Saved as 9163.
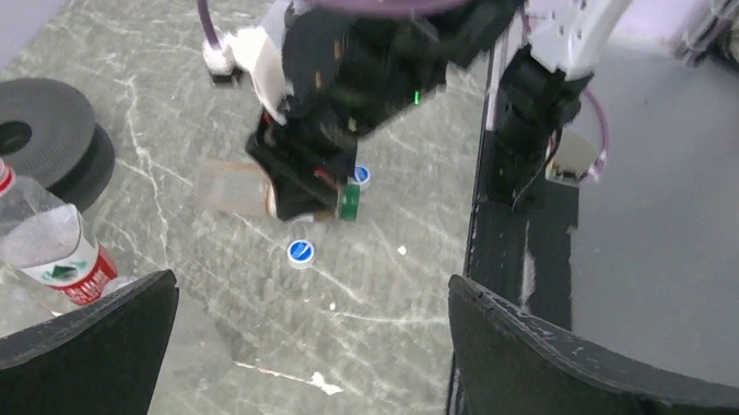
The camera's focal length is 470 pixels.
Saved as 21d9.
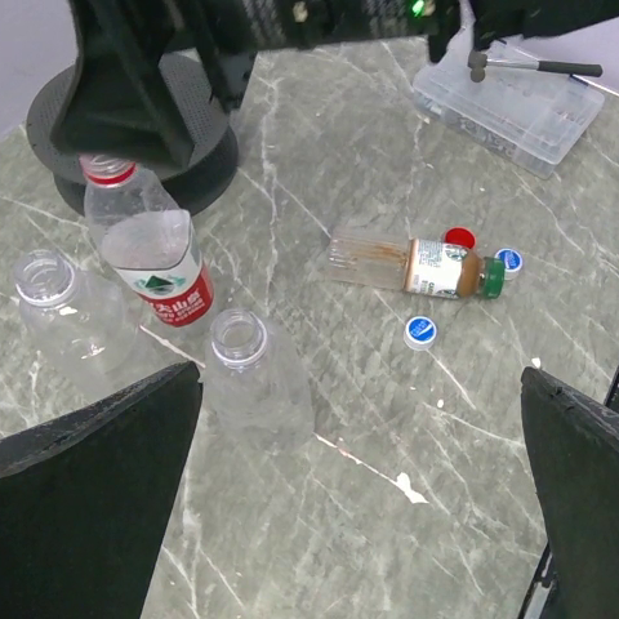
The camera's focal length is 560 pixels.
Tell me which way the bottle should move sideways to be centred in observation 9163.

right

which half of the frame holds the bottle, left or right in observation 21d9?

right

